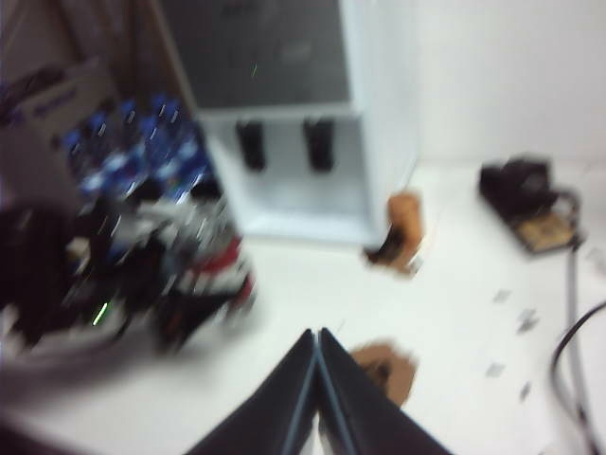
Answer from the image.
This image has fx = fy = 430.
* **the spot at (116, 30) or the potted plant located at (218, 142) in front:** no potted plant in view
* **the spot at (360, 218) depth (from camera):** 66.4 cm
